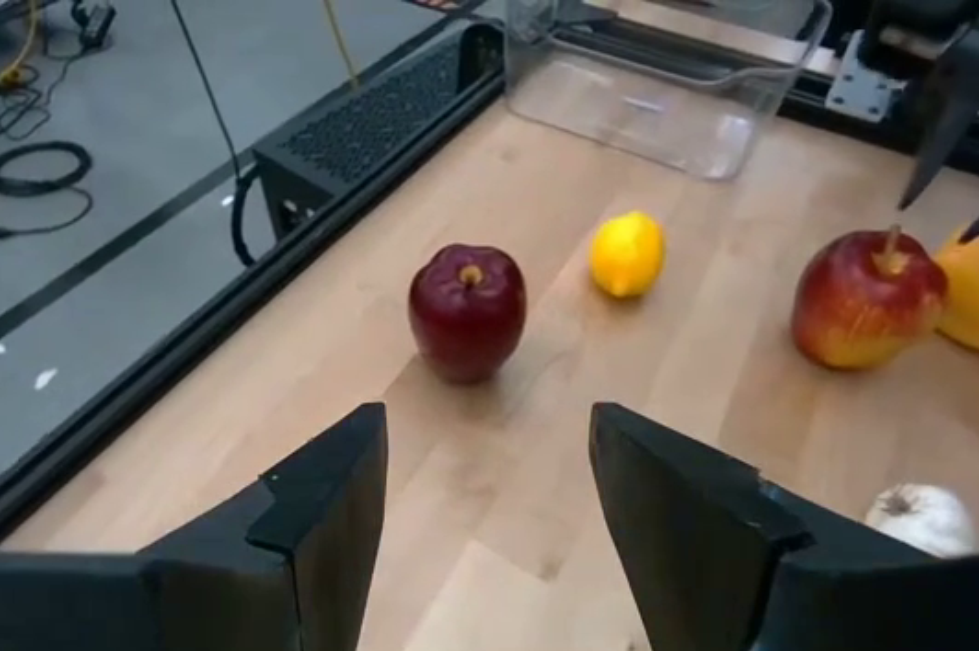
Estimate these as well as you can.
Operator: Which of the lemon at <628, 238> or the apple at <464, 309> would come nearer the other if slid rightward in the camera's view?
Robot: the apple
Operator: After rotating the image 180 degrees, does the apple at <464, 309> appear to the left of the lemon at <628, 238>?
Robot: no
